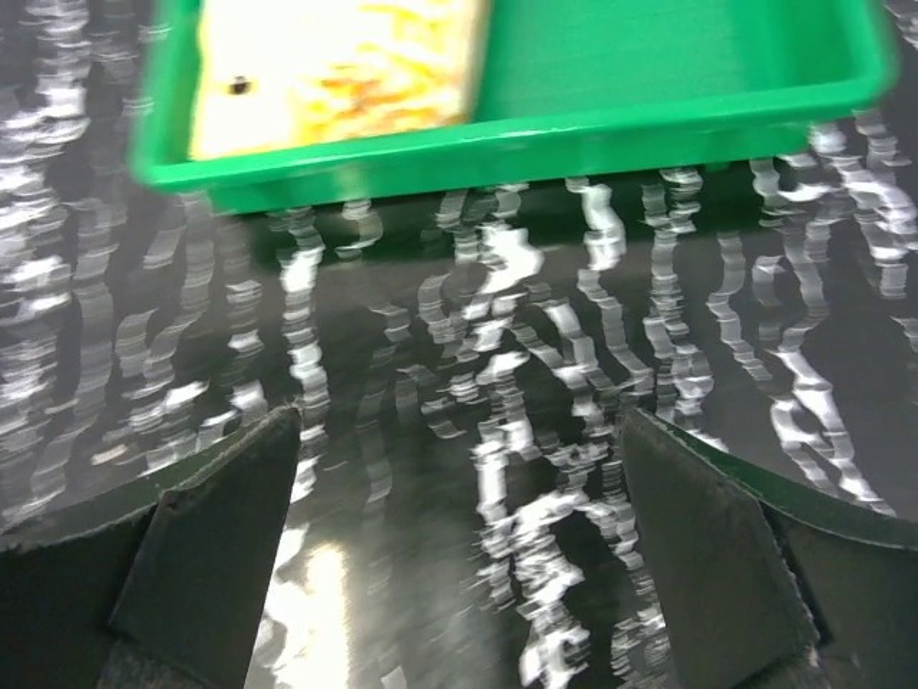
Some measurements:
the tray seen at (597,86) separation from fingertips: 0.27 m
